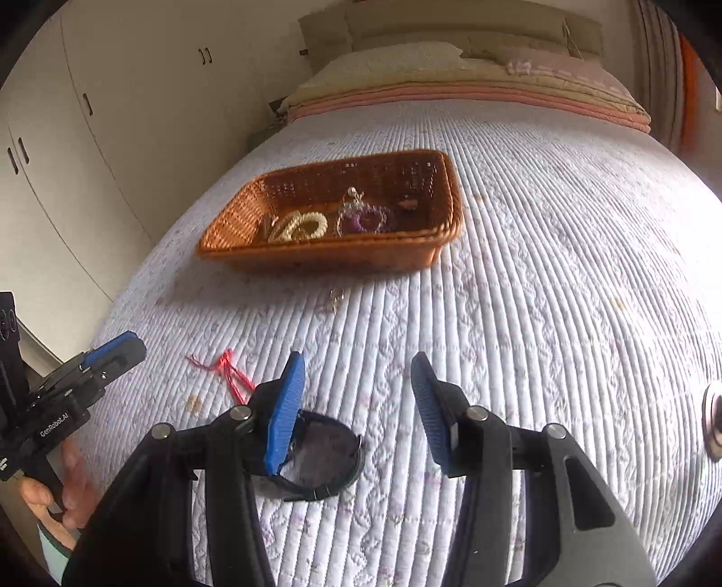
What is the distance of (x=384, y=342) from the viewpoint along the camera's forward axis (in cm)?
22.7

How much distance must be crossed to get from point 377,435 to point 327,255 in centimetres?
15.9

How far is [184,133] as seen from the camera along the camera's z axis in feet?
3.547

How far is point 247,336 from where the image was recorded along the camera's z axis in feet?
0.862

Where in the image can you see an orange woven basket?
(316, 258)

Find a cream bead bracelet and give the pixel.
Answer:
(303, 226)

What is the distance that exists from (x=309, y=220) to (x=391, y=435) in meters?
0.254

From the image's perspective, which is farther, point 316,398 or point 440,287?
point 440,287

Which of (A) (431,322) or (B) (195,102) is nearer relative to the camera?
(A) (431,322)

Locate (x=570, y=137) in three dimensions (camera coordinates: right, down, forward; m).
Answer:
(0.556, -0.415, 0.488)

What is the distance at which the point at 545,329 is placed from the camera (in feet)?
0.647

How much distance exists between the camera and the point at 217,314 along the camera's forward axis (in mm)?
292

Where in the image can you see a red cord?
(230, 373)

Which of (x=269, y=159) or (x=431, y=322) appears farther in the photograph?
(x=269, y=159)

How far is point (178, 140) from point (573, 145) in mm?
1636

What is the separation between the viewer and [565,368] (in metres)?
0.170

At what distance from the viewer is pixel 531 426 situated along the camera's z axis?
152 millimetres

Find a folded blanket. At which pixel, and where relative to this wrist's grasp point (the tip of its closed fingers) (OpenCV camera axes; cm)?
(474, 86), offset (44.3, -83.9, 65.9)

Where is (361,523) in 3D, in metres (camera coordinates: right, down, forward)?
(0.001, 0.149, 0.136)

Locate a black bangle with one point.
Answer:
[325,456]

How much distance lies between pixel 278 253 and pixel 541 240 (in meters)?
0.285

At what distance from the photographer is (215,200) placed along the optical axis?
0.542 metres
